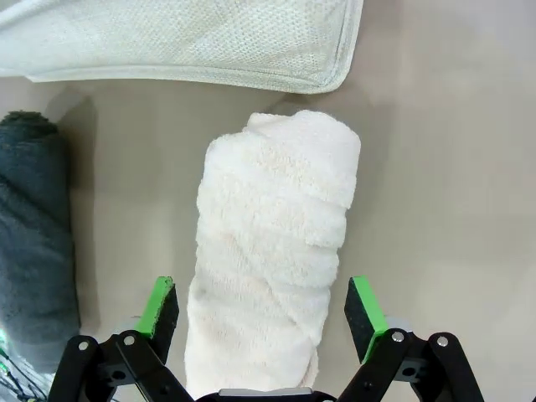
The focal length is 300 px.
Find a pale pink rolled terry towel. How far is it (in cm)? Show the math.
Pixel: (276, 243)
Edges: (197, 247), (338, 264)
Apparent span = sqrt((338 - 197)**2 + (264 - 247)**2) = 142 px
True span ~ 6.8 cm
Distance = focal length * true span / apparent span = 300 * 6.8 / 142 = 14.4 cm
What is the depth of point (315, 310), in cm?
14.2
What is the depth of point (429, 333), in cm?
19.3
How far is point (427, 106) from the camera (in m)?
0.167
